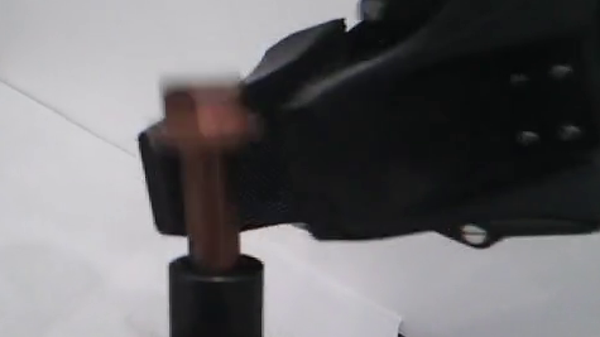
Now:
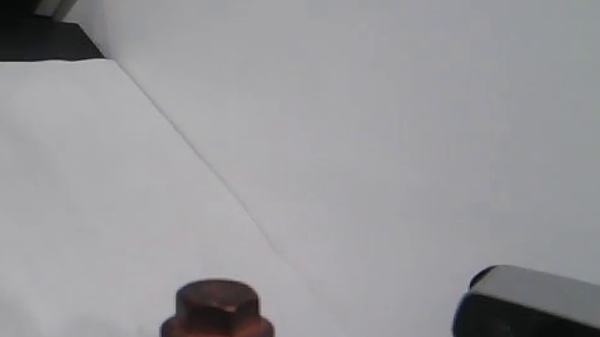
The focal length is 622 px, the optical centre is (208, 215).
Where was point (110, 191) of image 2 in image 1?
[4, 191]
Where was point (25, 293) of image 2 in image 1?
out of view
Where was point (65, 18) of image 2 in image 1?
out of view
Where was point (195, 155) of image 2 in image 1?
[93, 140]
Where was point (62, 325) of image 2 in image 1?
out of view
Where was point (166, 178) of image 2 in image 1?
[65, 166]
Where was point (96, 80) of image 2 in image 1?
out of view
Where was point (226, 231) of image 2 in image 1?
[141, 198]
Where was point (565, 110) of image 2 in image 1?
out of view
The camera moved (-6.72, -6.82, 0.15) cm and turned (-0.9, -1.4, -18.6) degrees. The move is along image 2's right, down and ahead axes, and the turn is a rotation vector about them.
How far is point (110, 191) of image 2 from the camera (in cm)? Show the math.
Same point in image 1: (4, 191)
Lens distortion: small
Corrected for the turn = (4, 191) rotated by (0.9, 1.4, 18.6) degrees = (40, 121)
Shift in x = 40 - 110 = -70 px
Pixels from centre = 40 - 208 = -168 px
Depth = (focal length * move right - pixels from centre * move ahead) / shift = (622 * (-6.72) - (-168) * 0.15) / (-70) = (-4179.84 - (-25.2)) / (-70) = -4154.64 / (-70) = 59.4 cm
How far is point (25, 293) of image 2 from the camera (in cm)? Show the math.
Same point in image 1: out of view, so can't triangulate
Depth: about 45.1 cm
